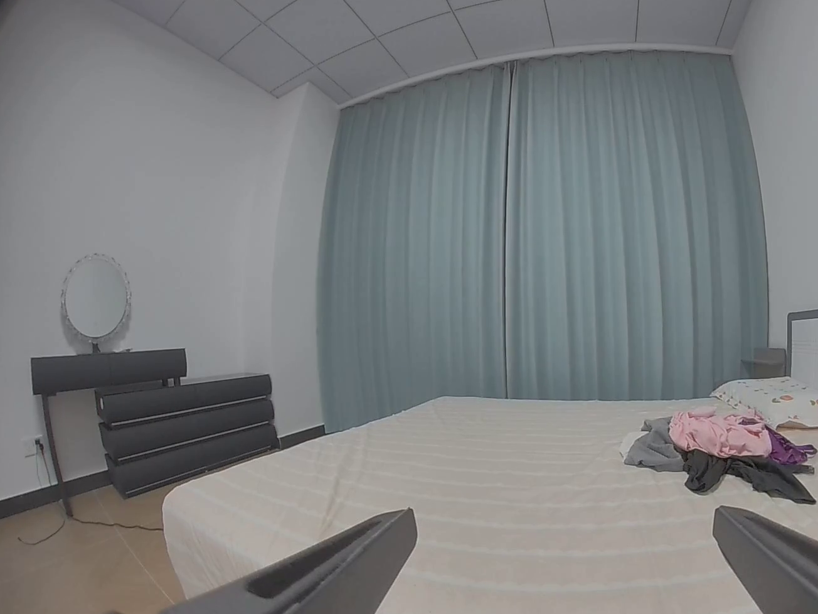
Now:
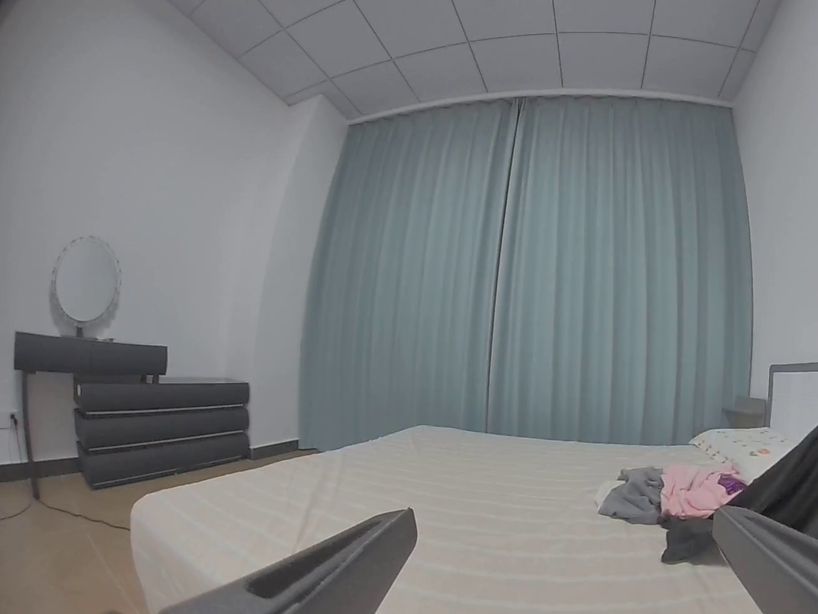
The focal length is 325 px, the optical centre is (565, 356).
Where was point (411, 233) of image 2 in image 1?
[414, 209]
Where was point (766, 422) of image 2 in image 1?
[787, 371]
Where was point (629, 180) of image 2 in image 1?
[631, 135]
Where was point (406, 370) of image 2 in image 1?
[422, 345]
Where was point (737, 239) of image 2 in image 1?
[746, 188]
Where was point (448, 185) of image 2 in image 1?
[447, 157]
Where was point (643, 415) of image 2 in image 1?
[663, 370]
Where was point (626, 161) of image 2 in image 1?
[626, 116]
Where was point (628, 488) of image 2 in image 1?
[652, 437]
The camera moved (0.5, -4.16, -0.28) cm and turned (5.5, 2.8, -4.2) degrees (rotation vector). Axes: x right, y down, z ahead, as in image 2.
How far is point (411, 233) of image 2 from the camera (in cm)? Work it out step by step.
In image 1: (414, 209)
Lens distortion: too large to triangulate
Depth ≈ 214.9 cm
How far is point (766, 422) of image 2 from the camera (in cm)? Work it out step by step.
In image 1: (787, 371)
Lens distortion: too large to triangulate
Depth ≈ 159.5 cm
